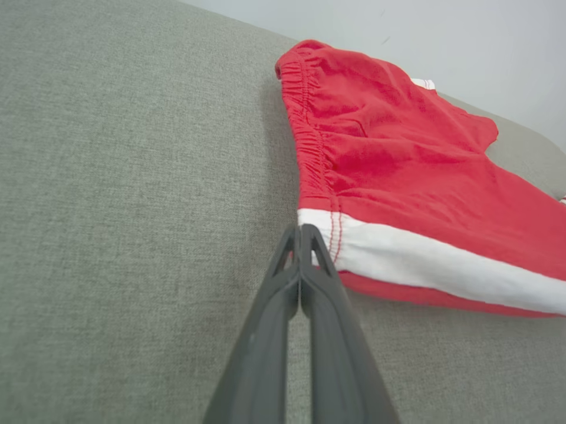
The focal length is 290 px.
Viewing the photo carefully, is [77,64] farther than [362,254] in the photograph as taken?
Yes

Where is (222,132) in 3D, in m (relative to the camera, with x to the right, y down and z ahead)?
(-0.038, -0.051, 0.183)

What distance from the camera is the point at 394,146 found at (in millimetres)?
192

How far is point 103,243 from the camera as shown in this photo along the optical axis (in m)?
0.13

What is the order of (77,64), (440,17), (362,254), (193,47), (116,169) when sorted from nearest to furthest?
1. (362,254)
2. (116,169)
3. (77,64)
4. (193,47)
5. (440,17)

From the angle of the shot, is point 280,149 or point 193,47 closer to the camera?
point 280,149

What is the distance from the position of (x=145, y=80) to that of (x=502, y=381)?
0.971 feet

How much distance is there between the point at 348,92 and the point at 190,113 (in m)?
0.11

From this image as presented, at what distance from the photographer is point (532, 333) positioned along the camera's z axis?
19.4 centimetres

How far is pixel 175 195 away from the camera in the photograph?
150mm

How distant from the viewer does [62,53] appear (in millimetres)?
180

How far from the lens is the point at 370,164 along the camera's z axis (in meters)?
0.18

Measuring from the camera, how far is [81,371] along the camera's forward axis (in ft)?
0.35

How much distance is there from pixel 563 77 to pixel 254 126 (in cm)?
83.5

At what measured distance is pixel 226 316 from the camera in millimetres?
132

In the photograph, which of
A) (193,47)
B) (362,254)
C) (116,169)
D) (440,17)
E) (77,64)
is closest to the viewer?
(362,254)

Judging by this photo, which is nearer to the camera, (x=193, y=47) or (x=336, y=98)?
(x=336, y=98)

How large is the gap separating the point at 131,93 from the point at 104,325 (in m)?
0.14

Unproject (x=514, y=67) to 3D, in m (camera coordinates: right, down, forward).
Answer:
(0.508, -0.318, 0.582)

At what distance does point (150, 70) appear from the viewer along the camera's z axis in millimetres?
195

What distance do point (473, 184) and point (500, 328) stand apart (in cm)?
10.4

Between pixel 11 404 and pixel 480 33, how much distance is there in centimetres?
75.8

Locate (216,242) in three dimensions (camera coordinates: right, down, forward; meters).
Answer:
(-0.033, 0.015, 0.145)
